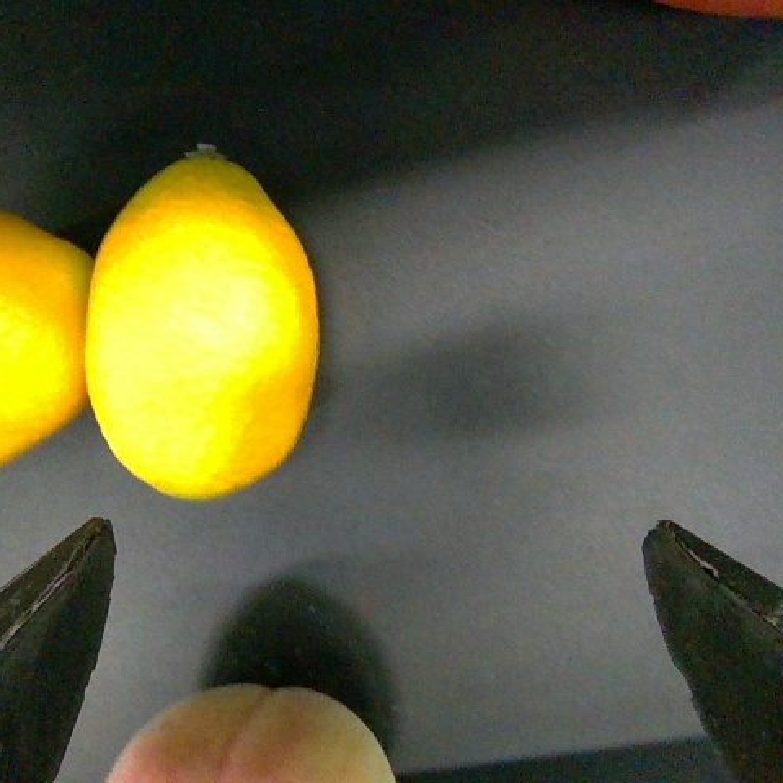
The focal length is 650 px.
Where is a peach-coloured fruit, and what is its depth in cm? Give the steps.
Position in the image: (248, 736)
Opposite edges: (136, 734), (372, 734)
Apparent size = 372 - 136 = 236 px
Physical size ≈ 6.3 cm
Depth = focal length · physical size / apparent size = 650 · 6.3 / 236 = 17.4 cm
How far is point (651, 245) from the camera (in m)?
0.169
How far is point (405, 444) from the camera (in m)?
0.186
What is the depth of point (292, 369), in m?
0.147
